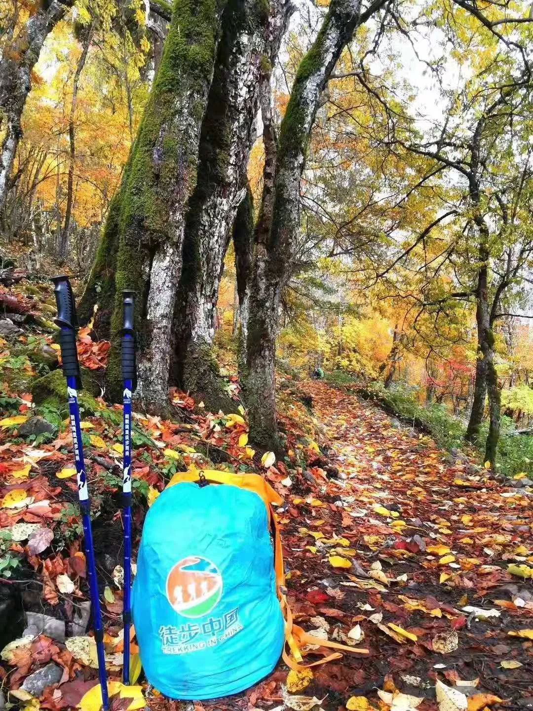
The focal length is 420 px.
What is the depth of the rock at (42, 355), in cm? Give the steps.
Edges: (32, 349), (59, 363)
True size ~ 27.1 cm
Size in pixels = sqrt((59 - 32)**2 + (363 - 349)**2) = 30 px
Depth = focal length * true size / size in pixels = 420 * 27.1 / 30 = 379.4 cm
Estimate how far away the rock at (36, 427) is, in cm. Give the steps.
Edges: (17, 430), (55, 428)
True size ~ 24.9 cm
Size in pixels = sqrt((55 - 17)**2 + (430 - 428)**2) = 38 px
Depth = focal length * true size / size in pixels = 420 * 24.9 / 38 = 275.2 cm
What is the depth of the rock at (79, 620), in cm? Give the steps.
Edges: (84, 601), (76, 636)
True size ~ 16.3 cm
Size in pixels = sqrt((84 - 76)**2 + (636 - 601)**2) = 36 px
Depth = focal length * true size / size in pixels = 420 * 16.3 / 36 = 190.2 cm
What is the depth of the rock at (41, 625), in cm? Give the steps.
Edges: (26, 623), (65, 630)
True size ~ 17.3 cm
Size in pixels = sqrt((65 - 26)**2 + (630 - 623)**2) = 40 px
Depth = focal length * true size / size in pixels = 420 * 17.3 / 40 = 181.7 cm
